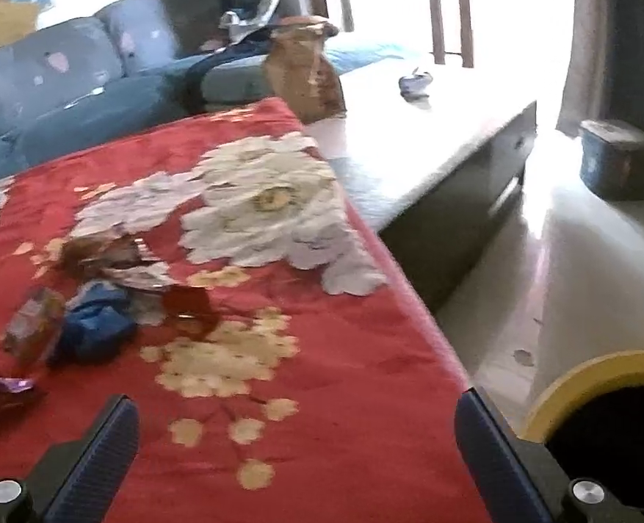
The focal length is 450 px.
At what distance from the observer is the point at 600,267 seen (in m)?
1.171

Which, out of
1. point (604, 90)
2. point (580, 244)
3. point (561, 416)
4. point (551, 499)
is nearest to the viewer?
point (551, 499)

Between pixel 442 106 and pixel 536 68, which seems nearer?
pixel 442 106

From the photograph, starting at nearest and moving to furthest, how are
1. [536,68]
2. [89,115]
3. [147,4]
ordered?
[89,115]
[536,68]
[147,4]

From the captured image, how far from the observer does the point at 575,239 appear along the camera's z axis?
130.4 centimetres

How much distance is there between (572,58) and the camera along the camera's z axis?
156.8cm

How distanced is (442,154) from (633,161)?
1.050 metres

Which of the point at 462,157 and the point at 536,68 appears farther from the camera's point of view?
the point at 536,68

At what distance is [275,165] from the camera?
484mm

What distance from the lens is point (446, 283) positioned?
1.065 metres

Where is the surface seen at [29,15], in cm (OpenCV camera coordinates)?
(-181.5, -161.3, 213.0)

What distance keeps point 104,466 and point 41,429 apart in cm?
20.2

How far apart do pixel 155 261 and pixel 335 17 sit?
2686 mm

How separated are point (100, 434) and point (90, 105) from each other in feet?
7.409

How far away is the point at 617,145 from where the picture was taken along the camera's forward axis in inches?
53.39

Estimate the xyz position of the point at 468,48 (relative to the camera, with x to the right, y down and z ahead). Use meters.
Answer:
(0.804, -1.162, 2.189)

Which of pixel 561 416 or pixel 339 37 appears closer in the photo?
pixel 561 416

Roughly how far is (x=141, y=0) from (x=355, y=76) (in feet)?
6.545

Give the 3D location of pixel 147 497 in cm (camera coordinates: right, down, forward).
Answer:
(-8.4, 11.4, 18.6)

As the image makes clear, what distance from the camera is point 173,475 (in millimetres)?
197

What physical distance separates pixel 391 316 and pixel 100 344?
18.8 cm

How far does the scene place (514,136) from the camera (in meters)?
1.175

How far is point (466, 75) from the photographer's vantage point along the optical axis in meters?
1.464
